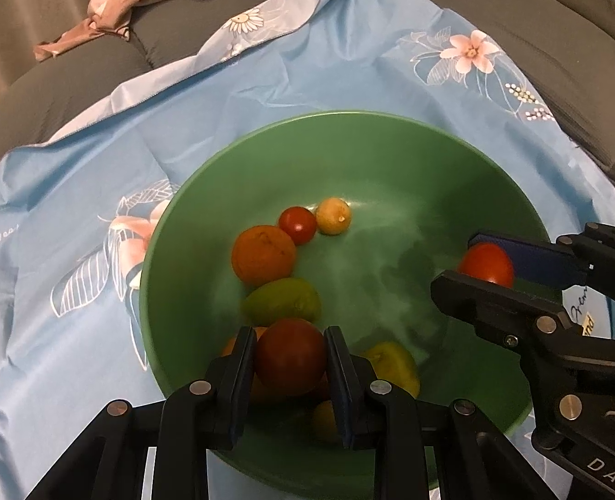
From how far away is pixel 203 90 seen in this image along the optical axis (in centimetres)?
36.3

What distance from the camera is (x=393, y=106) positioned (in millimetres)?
323

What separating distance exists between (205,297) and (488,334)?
5.75 inches

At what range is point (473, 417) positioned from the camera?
0.058m

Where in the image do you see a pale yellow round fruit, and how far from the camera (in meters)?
(333, 216), 0.193 meters

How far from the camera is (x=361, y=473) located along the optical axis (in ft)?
0.272

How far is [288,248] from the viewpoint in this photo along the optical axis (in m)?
0.174

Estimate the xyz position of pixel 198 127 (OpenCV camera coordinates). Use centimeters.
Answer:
(-12.9, -14.9, 30.0)

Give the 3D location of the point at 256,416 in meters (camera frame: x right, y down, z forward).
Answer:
(-0.026, 0.086, 0.126)

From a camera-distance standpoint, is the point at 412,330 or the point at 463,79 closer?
the point at 412,330

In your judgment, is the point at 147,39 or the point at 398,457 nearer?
the point at 398,457

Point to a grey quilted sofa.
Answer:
(545,16)

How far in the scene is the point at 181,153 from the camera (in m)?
0.271

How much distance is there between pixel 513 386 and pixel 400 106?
34.1cm

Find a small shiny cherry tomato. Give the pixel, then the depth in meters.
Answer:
(297,225), 0.193 meters

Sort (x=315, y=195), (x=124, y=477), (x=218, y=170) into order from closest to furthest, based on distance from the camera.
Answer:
(x=124, y=477) → (x=218, y=170) → (x=315, y=195)

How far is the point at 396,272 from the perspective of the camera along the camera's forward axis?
188mm

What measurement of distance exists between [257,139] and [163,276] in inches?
3.90

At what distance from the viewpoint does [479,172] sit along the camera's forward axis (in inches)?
5.65

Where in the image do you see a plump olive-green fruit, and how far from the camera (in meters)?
(282,300), 0.153 meters

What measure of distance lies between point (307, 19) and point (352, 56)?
107 millimetres
